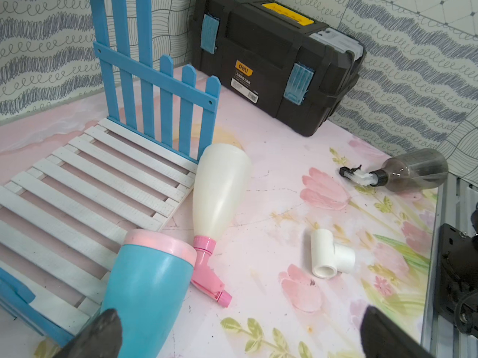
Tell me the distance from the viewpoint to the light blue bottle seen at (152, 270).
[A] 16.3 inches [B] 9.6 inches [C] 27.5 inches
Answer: B
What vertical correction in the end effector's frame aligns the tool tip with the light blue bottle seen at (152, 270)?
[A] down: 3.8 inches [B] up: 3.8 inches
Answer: A
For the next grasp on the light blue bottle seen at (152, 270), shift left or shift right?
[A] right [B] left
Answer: B
